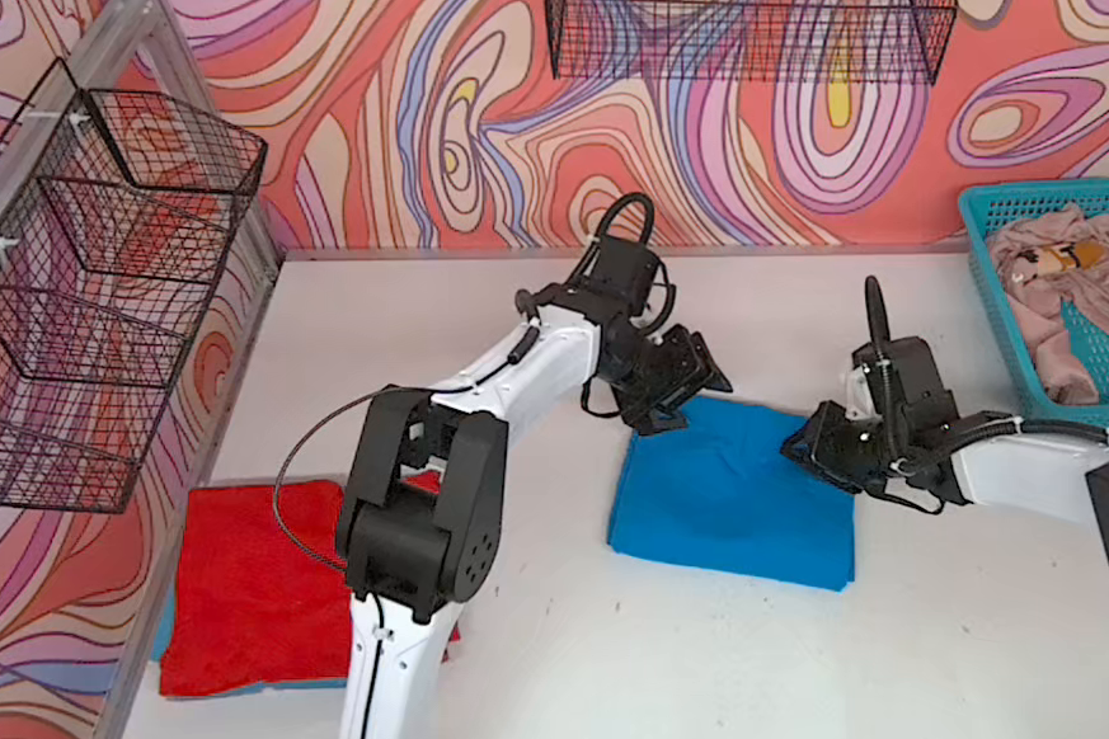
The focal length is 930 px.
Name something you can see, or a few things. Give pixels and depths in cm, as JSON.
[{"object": "beige t shirt", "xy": [1105, 267], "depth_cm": 116.8}]
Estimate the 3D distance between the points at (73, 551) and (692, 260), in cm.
77.9
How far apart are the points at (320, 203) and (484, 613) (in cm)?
60.8
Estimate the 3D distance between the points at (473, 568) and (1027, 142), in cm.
88.6
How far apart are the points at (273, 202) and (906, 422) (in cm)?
86.8
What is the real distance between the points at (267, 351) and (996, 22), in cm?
94.9
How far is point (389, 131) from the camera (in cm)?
113.7
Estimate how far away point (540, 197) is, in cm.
121.9
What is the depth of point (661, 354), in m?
0.920
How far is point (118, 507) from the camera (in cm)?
69.9
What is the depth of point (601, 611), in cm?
92.4
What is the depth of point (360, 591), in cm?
60.9
